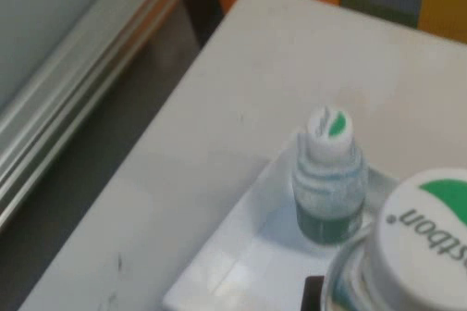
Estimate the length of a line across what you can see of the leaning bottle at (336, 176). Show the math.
Actual size ≈ 6.0 cm
Endpoints: (291, 176), (367, 176)
Size in the image = 367 - 291 = 76 px
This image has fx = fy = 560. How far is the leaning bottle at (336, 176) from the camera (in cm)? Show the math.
Distance = focal length · actual size / size in the image = 560 · 6.0 / 76 = 44.2 cm
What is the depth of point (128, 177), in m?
0.607
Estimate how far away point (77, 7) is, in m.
0.724
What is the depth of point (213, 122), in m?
0.631
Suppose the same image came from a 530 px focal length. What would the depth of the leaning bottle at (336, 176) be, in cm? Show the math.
Distance = focal length · actual size / size in the image = 530 · 6.0 / 76 = 41.8 cm
